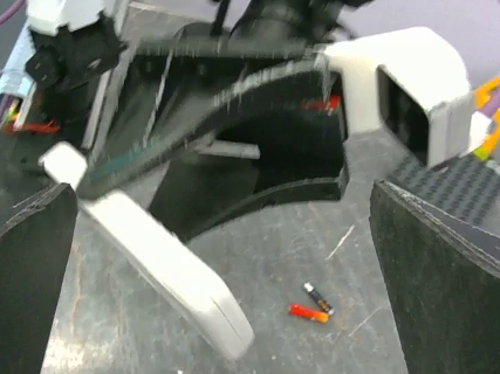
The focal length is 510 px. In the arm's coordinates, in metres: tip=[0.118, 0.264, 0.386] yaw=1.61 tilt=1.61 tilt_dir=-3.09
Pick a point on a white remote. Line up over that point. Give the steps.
White remote: pixel (178, 274)
Spot straight below the gripper: (180, 274)
Offset right in the image ≈ 0.000 m
Offset up in the image ≈ 0.000 m
Image right, in the arm's axes = (cos(yaw), sin(yaw)) = (cos(1.61), sin(1.61)) = (-0.039, 0.999)
Image up, in the arm's axes = (-sin(yaw), cos(yaw)) = (-0.999, -0.039)
Move = offset right × image right + offset up × image up = 0.000 × (-0.039, 0.999) + 0.000 × (-0.999, -0.039) = (0.000, 0.000) m
Goal = tip + move = (0.118, 0.264) + (0.000, 0.000) = (0.118, 0.264) m
Length of the move = √(0.000² + 0.000²) = 0.000 m
Lined up before the move (within 0.02 m)? 0.000 < 0.02, so yes
